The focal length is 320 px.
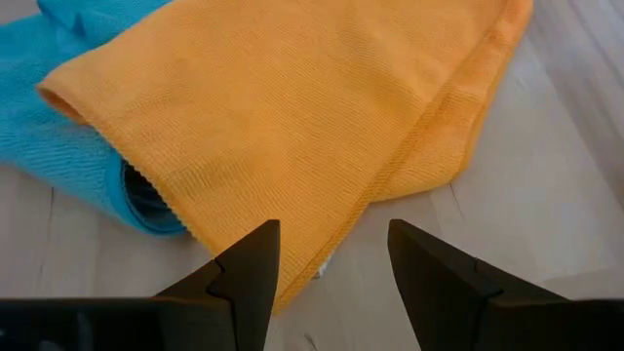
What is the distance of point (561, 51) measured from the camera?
0.231 metres

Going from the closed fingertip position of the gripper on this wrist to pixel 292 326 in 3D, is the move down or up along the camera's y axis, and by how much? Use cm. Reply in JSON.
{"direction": "down", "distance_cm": 5.3}

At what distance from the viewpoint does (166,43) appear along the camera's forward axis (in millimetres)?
177

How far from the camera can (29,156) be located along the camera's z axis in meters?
0.146

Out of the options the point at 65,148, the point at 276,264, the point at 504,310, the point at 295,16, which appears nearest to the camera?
the point at 504,310

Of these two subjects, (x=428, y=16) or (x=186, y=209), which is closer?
(x=186, y=209)

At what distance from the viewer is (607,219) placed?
0.180 m

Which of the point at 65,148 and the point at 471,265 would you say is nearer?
the point at 471,265

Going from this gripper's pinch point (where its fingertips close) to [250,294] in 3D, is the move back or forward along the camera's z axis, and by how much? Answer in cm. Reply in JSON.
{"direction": "back", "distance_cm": 4.1}

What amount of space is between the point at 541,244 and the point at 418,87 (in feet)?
0.372

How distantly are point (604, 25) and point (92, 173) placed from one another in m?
0.361

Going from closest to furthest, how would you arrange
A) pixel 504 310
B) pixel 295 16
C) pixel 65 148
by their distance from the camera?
1. pixel 504 310
2. pixel 65 148
3. pixel 295 16

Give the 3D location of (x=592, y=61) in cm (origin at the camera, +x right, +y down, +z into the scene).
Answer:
(20.6, -8.5, 22.9)

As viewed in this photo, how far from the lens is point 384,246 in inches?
6.63

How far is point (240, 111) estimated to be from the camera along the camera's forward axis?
0.177 m

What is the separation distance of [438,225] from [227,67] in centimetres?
15.2

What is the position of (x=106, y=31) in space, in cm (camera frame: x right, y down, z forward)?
(-12.2, -8.7, 18.7)

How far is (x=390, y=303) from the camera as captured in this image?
0.157 meters

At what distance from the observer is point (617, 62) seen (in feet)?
0.753

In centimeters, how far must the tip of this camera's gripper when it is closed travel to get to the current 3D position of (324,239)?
4.9

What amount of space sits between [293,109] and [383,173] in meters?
0.064

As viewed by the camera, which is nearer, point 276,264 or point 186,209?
point 276,264

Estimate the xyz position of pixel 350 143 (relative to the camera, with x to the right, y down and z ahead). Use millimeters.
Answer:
(23, -19, 178)

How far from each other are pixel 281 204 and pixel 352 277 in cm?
5.2

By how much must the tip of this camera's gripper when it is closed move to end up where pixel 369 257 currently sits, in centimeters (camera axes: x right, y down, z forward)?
(2.0, 2.3, 5.6)

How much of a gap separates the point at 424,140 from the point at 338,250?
0.261 ft

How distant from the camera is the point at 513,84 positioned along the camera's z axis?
21.7cm
